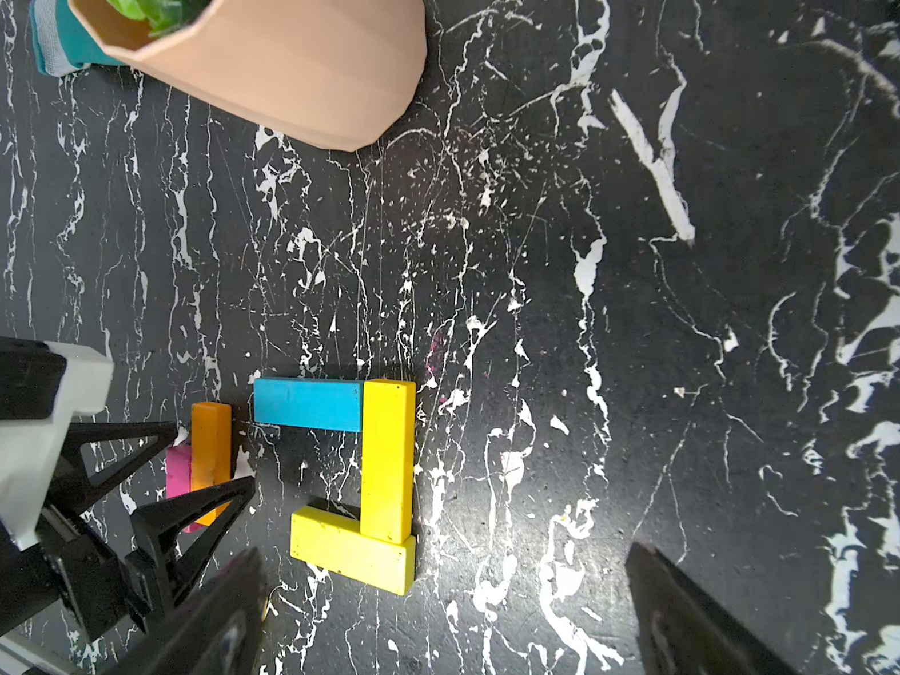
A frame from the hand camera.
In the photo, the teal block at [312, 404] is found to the left of the gripper.
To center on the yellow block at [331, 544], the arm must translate left.
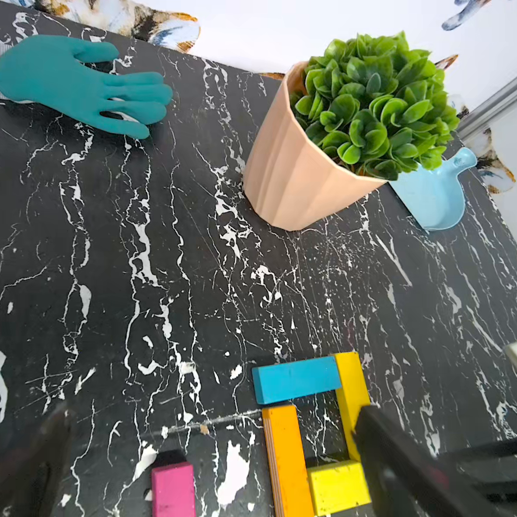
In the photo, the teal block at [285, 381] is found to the right of the gripper.
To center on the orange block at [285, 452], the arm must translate right.
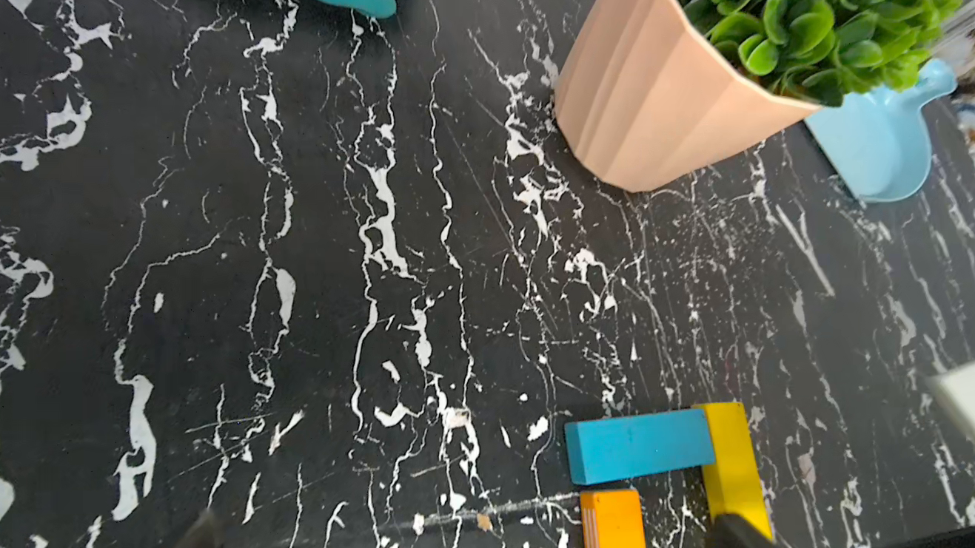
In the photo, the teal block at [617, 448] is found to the right of the gripper.
